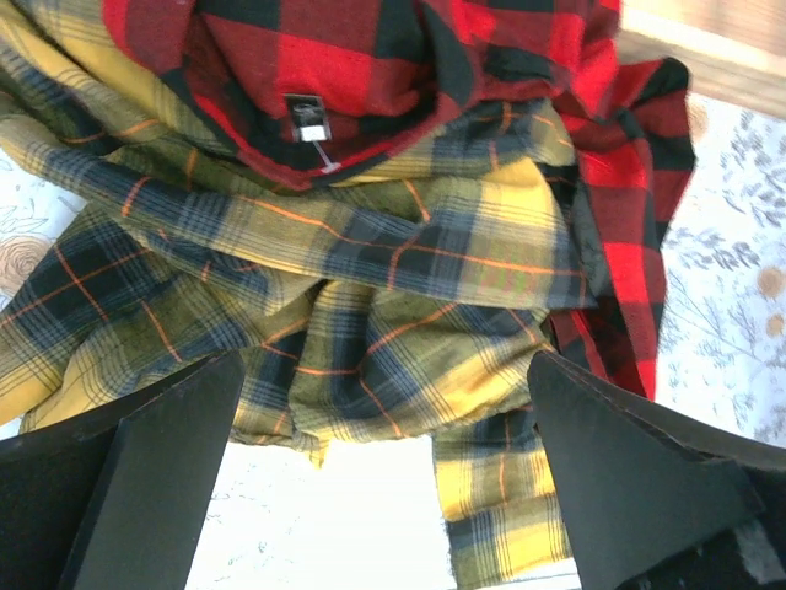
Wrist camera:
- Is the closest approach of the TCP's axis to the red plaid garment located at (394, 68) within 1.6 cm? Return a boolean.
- false
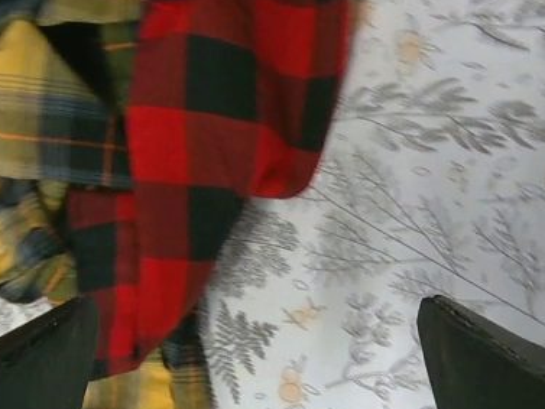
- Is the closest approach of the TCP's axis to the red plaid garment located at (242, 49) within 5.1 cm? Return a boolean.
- true
